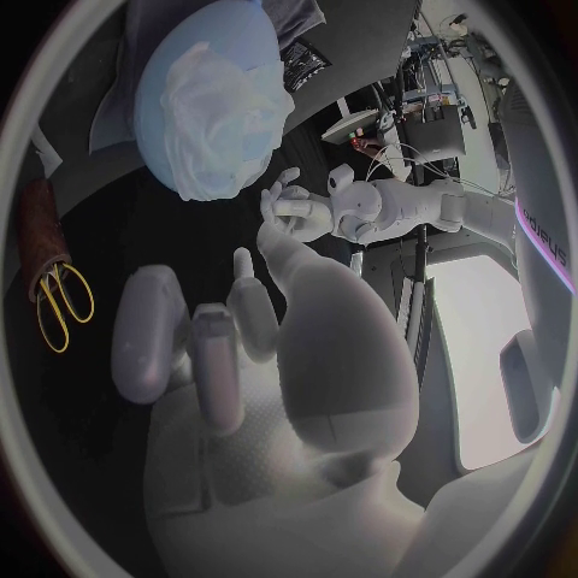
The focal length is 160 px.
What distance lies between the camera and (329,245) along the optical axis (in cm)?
189.3

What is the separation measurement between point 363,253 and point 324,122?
6.515 ft

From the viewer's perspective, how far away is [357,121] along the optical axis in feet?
3.666

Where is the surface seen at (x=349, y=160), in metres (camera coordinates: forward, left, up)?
(2.146, -1.043, 1.631)

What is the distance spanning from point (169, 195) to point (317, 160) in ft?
6.730

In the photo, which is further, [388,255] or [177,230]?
[388,255]

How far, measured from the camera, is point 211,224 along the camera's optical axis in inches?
25.58

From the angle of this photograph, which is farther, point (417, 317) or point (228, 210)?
point (228, 210)

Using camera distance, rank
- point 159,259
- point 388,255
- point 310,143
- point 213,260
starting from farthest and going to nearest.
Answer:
point 388,255 → point 310,143 → point 213,260 → point 159,259

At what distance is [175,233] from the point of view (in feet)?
1.679

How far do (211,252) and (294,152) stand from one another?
1.325 metres

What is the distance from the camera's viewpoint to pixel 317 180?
6.057 feet

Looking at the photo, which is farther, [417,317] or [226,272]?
[226,272]

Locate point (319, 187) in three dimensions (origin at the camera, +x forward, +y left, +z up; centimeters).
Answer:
(187.7, -45.2, 103.4)

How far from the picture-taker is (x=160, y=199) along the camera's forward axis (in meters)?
0.452

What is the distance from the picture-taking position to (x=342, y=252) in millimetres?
2335

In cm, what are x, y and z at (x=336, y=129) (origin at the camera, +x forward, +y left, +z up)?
(121.8, -50.2, 122.4)

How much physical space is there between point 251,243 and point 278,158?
76.8 cm

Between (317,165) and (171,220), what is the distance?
1.998 metres

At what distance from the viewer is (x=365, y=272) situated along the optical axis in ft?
8.193

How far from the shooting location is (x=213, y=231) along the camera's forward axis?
65.9 cm

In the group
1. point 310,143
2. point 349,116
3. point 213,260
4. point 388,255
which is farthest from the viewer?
point 388,255

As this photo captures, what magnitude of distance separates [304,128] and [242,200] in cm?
163.9
